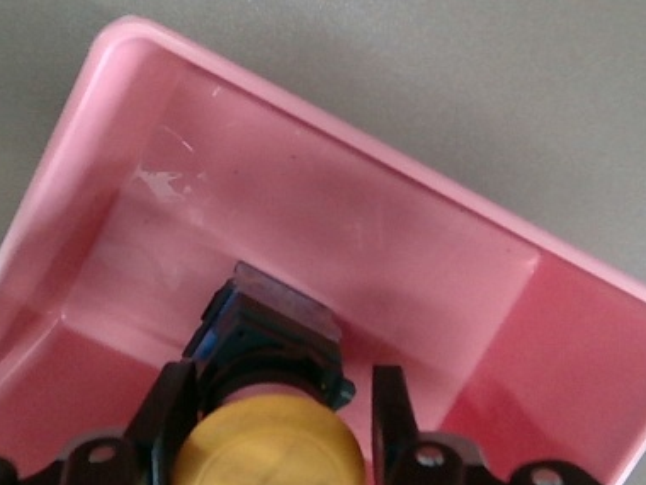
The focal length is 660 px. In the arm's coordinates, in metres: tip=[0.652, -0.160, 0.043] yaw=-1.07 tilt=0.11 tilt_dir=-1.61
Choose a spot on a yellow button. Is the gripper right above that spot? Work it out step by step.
Yellow button: at (267, 480)
Spot straight below the gripper: (287, 404)
Error right in the image ≈ -0.006 m
Error up in the image ≈ 0.004 m
Image right, in the arm's axes = (cos(yaw), sin(yaw)) = (cos(-1.07), sin(-1.07)) = (0.480, -0.877)
Image up, in the arm's axes = (-sin(yaw), cos(yaw)) = (0.877, 0.480)
Move = error right × image right + error up × image up = -0.006 × (0.480, -0.877) + 0.004 × (0.877, 0.480) = (0.001, 0.007) m
Target = tip + move = (0.652, -0.160) + (0.001, 0.007) = (0.653, -0.153) m
Distance to move = √(0.001² + 0.007²) = 0.007 m
Lined up (within 0.02 m)? 0.007 < 0.02, so yes
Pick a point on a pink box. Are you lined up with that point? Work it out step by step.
Pink box: at (184, 169)
Spot straight below the gripper: (287, 404)
Error right in the image ≈ -0.028 m
Error up in the image ≈ 0.053 m
Image right, in the arm's axes = (cos(yaw), sin(yaw)) = (cos(-1.07), sin(-1.07)) = (0.480, -0.877)
Image up, in the arm's axes = (-sin(yaw), cos(yaw)) = (0.877, 0.480)
Move = error right × image right + error up × image up = -0.028 × (0.480, -0.877) + 0.053 × (0.877, 0.480) = (0.033, 0.050) m
Target = tip + move = (0.652, -0.160) + (0.033, 0.050) = (0.685, -0.110) m
Distance to move = √(0.033² + 0.050²) = 0.060 m
Lined up (within 0.02 m)? 0.060 ≥ 0.02, so no
